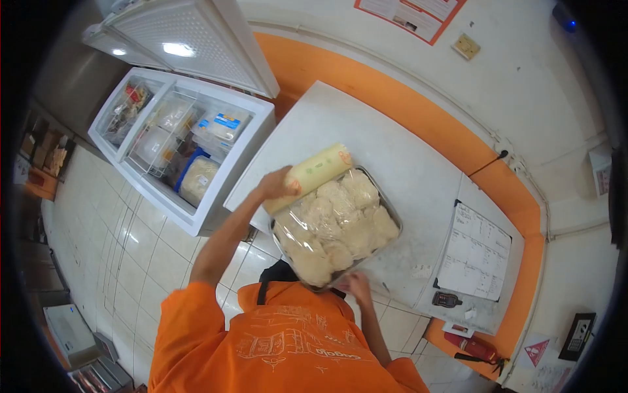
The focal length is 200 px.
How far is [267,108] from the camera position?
804 mm

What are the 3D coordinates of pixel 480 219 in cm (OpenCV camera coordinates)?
(81.3, 11.0, 76.0)

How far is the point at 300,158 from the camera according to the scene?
0.73 m

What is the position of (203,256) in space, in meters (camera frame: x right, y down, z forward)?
(-0.235, 0.119, 0.348)

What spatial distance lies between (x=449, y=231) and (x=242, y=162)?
0.93 meters

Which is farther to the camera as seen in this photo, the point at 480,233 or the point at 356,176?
the point at 480,233

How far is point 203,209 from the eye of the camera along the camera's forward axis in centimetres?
69.2

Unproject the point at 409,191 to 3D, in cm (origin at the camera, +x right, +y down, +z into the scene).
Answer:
(36.9, -2.6, 74.9)

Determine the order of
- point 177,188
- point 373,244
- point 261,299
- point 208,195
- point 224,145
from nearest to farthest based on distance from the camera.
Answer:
point 261,299
point 373,244
point 208,195
point 224,145
point 177,188

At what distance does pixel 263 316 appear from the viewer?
1.130 feet

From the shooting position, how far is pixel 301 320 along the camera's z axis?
1.068ft

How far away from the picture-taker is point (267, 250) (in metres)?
1.43

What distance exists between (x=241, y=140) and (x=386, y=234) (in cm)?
68.0

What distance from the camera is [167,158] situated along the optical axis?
0.88 meters

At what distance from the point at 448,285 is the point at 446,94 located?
0.79 m

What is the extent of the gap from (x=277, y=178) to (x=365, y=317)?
464mm

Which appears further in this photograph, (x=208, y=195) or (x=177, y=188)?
(x=177, y=188)

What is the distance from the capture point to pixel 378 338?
42.2cm

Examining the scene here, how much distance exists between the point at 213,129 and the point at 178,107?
384 millimetres

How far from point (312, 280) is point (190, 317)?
382 millimetres

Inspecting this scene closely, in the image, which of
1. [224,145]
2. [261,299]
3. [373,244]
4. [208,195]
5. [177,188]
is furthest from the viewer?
[177,188]

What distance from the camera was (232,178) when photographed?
759 millimetres

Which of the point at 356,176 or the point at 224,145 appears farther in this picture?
the point at 224,145
